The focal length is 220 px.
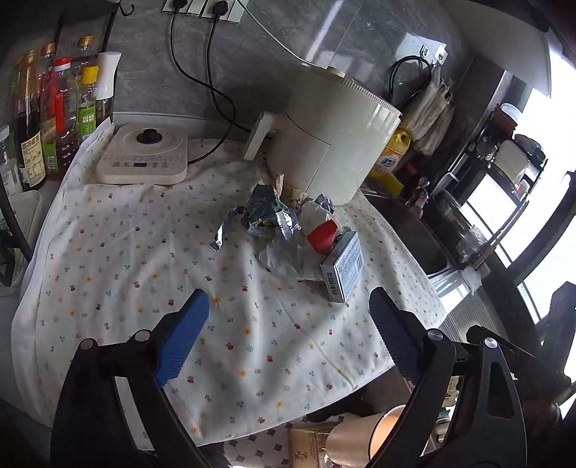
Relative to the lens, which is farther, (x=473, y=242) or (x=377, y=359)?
(x=473, y=242)

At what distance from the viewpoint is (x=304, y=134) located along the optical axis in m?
0.365

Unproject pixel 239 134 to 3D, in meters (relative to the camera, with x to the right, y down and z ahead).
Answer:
(-0.123, -0.244, 0.516)

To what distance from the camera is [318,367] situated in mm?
218

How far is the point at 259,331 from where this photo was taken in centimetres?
22.4

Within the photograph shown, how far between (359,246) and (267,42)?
482 millimetres

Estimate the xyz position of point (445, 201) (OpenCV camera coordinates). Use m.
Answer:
(0.574, -0.106, 0.655)

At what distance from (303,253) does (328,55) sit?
0.505 metres

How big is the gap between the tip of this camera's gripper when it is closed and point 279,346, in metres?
0.131

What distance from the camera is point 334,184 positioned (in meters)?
0.429

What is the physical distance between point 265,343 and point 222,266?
10.9cm

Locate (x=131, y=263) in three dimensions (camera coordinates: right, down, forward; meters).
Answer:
(-0.185, 0.039, 0.214)

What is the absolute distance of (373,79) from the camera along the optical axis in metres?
0.513

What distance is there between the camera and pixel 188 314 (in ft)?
0.289

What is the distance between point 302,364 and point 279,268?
0.433ft

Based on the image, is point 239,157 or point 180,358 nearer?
point 180,358

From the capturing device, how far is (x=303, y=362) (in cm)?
21.3

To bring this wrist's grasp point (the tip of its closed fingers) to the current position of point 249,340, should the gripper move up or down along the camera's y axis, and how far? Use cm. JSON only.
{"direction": "down", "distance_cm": 8.0}

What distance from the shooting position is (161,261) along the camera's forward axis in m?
0.236

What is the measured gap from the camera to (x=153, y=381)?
0.048m

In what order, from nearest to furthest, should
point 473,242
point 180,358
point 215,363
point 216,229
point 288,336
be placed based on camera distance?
point 180,358, point 215,363, point 288,336, point 216,229, point 473,242

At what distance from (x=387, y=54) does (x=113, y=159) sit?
2.424 ft

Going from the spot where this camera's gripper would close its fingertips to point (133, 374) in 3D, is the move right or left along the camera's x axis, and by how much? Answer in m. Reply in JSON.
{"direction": "left", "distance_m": 0.050}

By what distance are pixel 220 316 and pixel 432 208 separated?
785mm

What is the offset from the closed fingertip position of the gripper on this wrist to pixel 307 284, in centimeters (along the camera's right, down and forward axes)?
(2.9, 4.1, 17.4)

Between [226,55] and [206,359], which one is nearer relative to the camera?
[206,359]

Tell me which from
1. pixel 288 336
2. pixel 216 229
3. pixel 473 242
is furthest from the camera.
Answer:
pixel 473 242
